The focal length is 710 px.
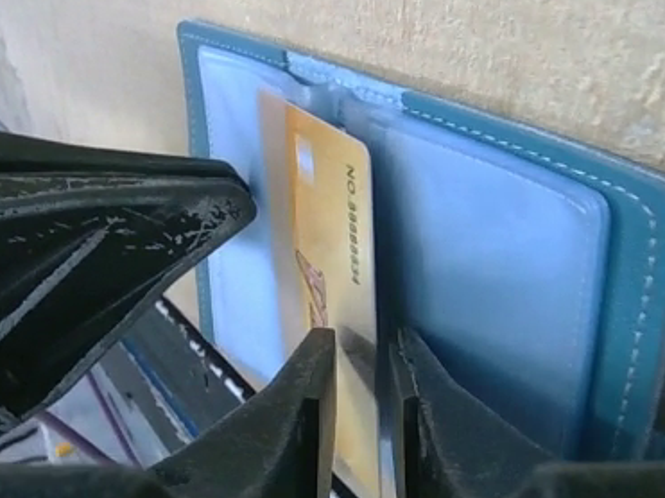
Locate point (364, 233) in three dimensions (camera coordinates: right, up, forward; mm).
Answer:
(6, 3, 136)

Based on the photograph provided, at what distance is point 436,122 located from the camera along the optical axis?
121 mm

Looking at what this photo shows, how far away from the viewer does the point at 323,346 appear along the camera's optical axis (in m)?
0.13

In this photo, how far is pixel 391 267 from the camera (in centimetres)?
14.3

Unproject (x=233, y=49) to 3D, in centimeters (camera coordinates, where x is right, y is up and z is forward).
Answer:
(-2.4, 5.0, 17.9)

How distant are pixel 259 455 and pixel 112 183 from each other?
0.10 m

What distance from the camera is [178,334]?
1.039ft

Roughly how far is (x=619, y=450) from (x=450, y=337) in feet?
0.12

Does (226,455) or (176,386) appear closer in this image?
(226,455)

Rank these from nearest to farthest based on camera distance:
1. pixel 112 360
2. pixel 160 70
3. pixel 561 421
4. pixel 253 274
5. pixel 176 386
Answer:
pixel 561 421 < pixel 253 274 < pixel 160 70 < pixel 176 386 < pixel 112 360

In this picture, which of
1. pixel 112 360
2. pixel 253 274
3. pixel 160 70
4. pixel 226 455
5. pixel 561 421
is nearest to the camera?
pixel 226 455

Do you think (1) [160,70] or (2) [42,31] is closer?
(1) [160,70]

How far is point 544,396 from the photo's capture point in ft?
0.37

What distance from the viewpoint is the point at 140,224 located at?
170 mm

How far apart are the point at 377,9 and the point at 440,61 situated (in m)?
0.02

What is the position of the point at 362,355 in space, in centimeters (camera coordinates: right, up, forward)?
(0.7, -2.3, 15.1)

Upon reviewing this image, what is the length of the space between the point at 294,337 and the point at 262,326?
0.02 metres

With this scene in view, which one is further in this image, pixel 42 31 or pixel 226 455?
pixel 42 31

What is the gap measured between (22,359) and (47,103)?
26.5 centimetres

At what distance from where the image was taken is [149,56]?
23.9 cm

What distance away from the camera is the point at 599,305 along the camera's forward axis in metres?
0.10

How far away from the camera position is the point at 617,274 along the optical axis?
9.5 centimetres

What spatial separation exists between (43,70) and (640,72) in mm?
361
